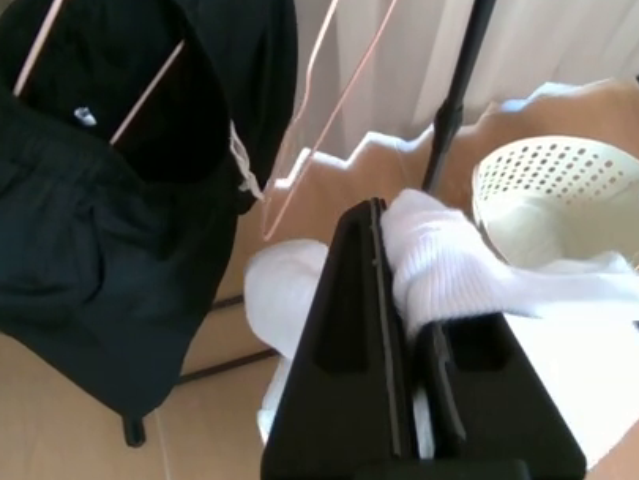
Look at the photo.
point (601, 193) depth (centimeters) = 128.1
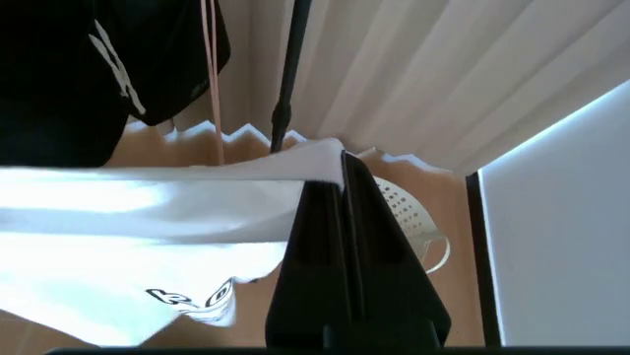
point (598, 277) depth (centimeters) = 93.8
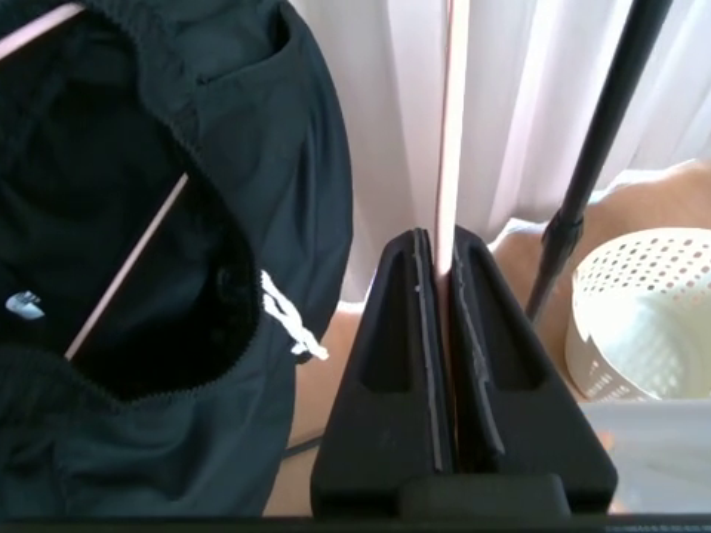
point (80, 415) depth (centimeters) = 27.1
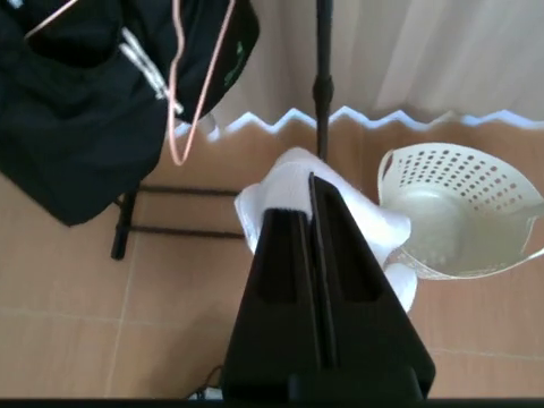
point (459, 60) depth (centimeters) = 109.6
